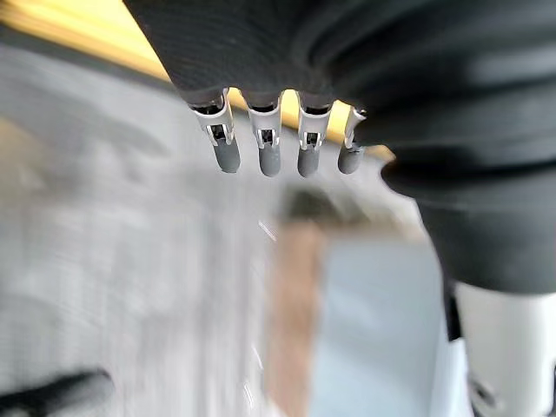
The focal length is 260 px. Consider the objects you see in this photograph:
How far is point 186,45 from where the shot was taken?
69mm

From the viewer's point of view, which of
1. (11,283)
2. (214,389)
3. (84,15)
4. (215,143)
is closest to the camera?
(215,143)

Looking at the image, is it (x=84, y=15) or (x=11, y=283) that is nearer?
(x=84, y=15)

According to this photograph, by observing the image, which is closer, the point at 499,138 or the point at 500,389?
the point at 499,138

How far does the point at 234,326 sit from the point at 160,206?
35.4cm

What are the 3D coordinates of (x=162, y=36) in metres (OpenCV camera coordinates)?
(-0.031, -0.047, 0.068)

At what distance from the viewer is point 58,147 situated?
17.95 inches

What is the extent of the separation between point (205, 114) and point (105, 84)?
1.690ft

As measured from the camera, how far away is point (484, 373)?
0.233ft

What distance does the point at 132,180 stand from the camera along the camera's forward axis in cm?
52.5

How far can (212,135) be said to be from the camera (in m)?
0.141

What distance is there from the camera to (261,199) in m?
0.707

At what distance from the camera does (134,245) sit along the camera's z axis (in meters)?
0.532

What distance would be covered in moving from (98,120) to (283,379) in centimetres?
69.1

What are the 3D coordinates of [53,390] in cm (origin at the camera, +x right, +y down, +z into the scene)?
(-41.4, 30.8, 46.5)

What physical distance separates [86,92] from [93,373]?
521 mm

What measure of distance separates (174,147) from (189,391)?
0.558 m

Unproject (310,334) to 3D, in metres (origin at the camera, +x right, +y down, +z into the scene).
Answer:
(0.055, 0.257, 0.583)

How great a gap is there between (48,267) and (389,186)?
1.929ft

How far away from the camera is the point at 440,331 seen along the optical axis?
0.354 meters

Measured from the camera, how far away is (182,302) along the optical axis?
23.43 inches

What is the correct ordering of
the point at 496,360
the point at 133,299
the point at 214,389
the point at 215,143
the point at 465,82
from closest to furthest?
the point at 465,82, the point at 496,360, the point at 215,143, the point at 133,299, the point at 214,389

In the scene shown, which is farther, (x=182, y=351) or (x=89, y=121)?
(x=182, y=351)
